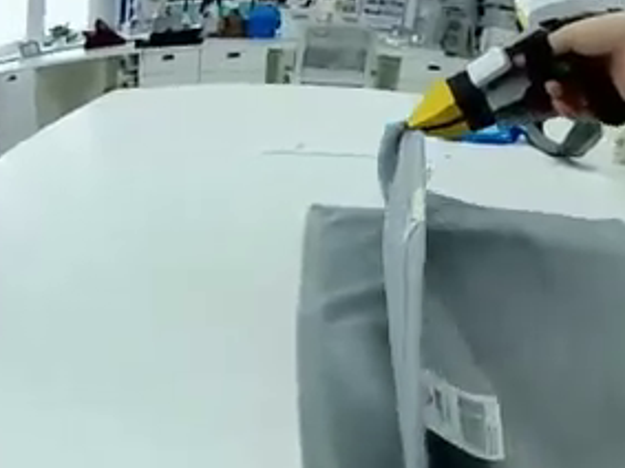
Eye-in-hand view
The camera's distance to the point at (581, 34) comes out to 0.27 metres.
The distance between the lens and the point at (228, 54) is 2.67 metres.
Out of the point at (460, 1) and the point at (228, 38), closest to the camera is the point at (228, 38).
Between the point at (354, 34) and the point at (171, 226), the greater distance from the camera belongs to the point at (354, 34).
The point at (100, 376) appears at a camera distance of 0.23 metres.
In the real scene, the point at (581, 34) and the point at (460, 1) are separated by 6.32 metres, point to point.
